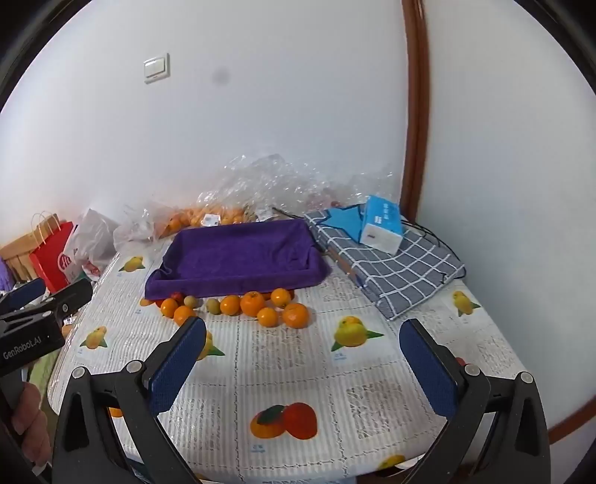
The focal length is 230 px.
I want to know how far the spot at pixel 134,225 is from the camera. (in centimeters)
48.6 cm
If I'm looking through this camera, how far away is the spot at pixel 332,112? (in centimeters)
58.9 cm
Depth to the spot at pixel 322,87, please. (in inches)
21.3 in
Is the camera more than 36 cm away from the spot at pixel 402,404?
no
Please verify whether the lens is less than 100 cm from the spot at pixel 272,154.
yes
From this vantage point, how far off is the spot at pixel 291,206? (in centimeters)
63.5 cm
